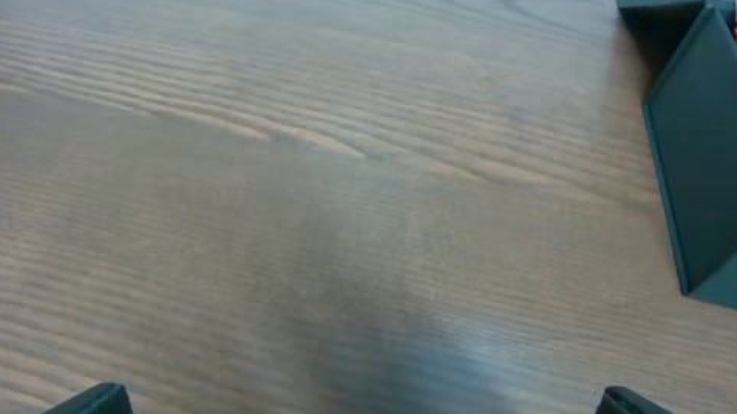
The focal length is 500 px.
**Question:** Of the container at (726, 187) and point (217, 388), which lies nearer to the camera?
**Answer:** point (217, 388)

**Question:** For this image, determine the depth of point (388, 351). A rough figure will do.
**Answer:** around 228 millimeters

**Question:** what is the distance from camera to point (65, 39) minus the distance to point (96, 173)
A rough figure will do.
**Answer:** around 80 millimeters

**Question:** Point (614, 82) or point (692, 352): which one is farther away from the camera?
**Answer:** point (614, 82)

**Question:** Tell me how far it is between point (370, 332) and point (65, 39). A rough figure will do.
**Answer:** around 308 millimeters

